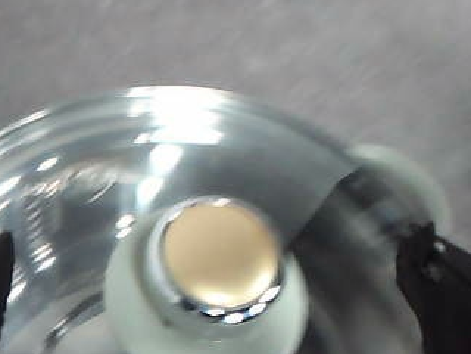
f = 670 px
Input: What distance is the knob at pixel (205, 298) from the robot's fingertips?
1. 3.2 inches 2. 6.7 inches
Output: 1.
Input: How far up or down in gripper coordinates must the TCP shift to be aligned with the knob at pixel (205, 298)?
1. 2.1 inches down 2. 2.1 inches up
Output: 1.
